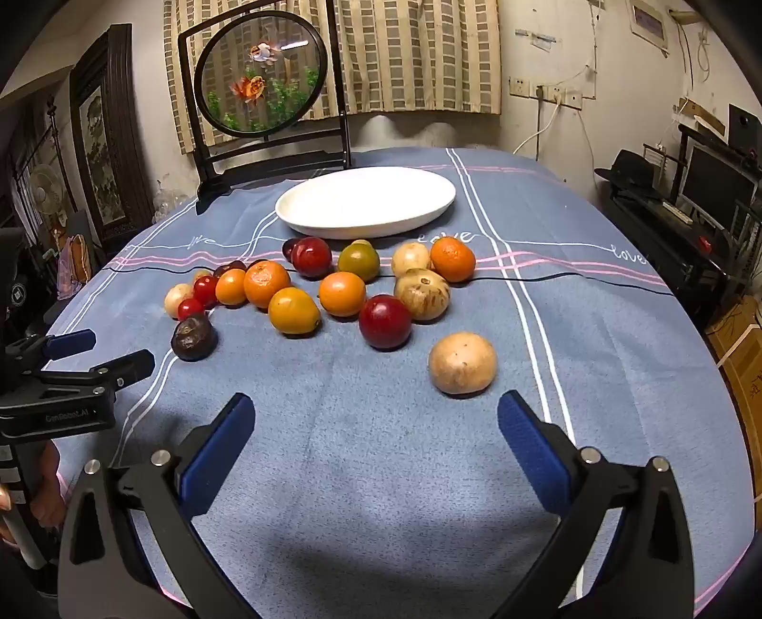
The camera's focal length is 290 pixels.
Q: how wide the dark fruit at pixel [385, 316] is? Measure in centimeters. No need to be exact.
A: 4 centimeters
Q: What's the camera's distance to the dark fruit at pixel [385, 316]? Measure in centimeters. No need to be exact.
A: 20 centimeters
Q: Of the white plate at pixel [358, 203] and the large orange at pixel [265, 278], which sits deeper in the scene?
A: The white plate
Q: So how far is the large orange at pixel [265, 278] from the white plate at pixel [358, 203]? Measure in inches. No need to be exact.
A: 9 inches
